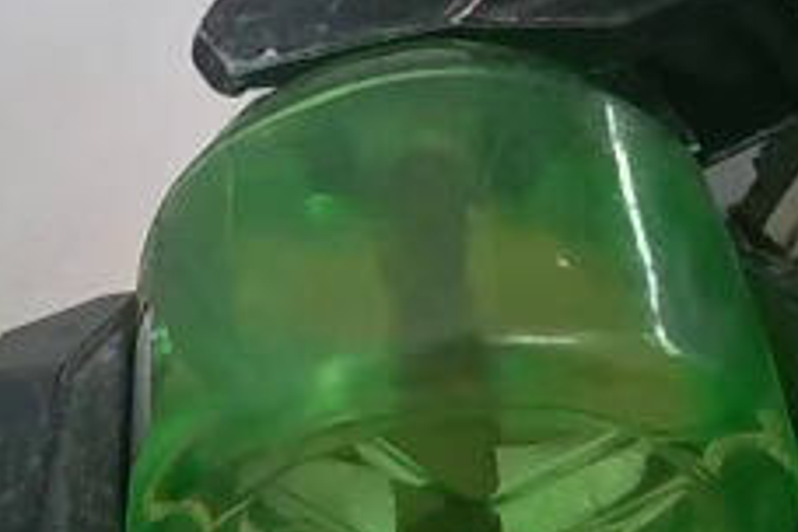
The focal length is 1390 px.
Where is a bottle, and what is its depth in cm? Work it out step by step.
Position in the image: (467, 453)
Opposite edges: (141, 374), (775, 374)
Apparent span = 775 − 141 = 634 px
Real span ≈ 3.8 cm
Depth = focal length × real span / apparent span = 1390 × 3.8 / 634 = 8.3 cm
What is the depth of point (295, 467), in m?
0.081
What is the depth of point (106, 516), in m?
0.081
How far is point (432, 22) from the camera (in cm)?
9.4
